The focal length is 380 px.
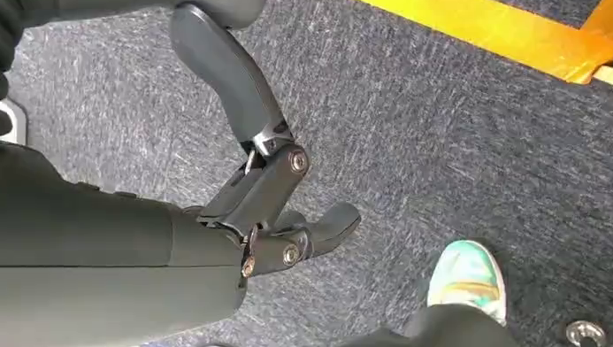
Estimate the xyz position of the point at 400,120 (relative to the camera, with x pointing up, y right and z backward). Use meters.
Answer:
(0.085, 0.149, -0.622)

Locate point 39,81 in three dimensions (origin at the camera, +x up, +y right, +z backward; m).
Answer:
(0.240, -0.699, -0.951)

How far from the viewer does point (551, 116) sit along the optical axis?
0.541 m

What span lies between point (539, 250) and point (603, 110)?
0.218 metres

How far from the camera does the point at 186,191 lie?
862 mm

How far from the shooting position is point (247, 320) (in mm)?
902

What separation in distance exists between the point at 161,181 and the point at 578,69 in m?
0.803

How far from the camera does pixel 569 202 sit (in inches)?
22.22

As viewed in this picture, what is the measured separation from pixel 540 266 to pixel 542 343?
0.138m

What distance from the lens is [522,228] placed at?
1.970 feet

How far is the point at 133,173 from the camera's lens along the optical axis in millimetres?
912

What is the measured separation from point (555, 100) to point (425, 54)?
7.18 inches

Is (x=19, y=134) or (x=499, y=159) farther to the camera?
(x=19, y=134)

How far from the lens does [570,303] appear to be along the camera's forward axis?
1.982ft

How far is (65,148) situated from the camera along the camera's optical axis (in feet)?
3.240

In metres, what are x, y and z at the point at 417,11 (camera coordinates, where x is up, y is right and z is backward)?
(0.237, 0.162, -0.562)

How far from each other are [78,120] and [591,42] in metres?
1.036

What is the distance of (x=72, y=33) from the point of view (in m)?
0.856

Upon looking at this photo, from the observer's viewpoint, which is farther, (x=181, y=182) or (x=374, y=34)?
(x=181, y=182)

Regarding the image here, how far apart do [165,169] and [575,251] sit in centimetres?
78.1

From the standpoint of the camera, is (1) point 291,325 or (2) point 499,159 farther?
(1) point 291,325
